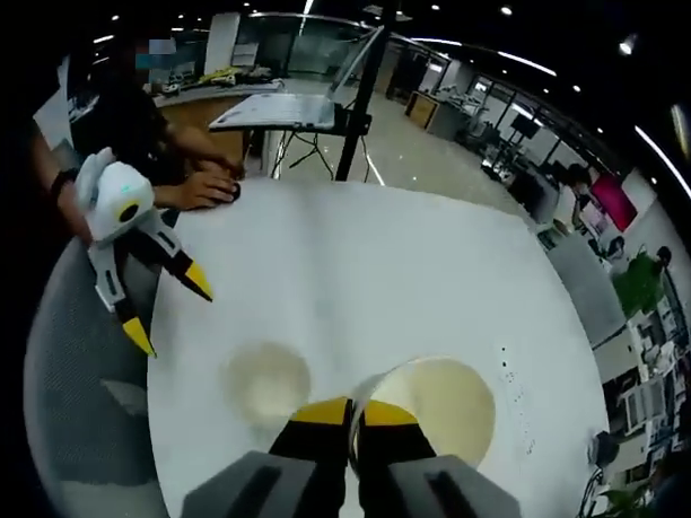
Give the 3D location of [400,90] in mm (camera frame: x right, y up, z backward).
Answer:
(1215, 3966, -4400)

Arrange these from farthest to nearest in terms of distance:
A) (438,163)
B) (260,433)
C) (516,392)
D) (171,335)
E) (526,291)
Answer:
(438,163) > (526,291) > (516,392) > (171,335) > (260,433)

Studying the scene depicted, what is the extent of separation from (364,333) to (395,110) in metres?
5.511

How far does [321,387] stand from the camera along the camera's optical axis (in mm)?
274

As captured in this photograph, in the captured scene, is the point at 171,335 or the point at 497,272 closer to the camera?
the point at 171,335

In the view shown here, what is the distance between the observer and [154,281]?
296 mm

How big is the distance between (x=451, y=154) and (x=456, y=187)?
4.360 ft

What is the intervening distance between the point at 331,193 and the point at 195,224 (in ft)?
1.009

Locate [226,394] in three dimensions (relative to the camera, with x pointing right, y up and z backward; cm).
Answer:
(-15.3, -16.6, -23.5)

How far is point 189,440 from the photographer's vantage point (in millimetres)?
178

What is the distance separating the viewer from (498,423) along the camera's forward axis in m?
0.276

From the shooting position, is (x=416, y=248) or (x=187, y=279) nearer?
(x=187, y=279)

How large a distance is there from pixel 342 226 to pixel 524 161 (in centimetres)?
442.6

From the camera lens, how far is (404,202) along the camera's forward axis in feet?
1.963

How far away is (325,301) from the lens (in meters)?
0.359

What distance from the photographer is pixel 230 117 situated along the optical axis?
0.418 meters

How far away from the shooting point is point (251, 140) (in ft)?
6.028

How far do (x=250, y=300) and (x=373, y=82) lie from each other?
570 mm

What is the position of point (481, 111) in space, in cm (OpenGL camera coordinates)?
(262.7, 302.7, -345.4)

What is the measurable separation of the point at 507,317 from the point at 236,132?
185.7 centimetres

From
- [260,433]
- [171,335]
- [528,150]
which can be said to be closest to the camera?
[260,433]

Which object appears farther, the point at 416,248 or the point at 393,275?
the point at 416,248

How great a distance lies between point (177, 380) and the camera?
8.78 inches
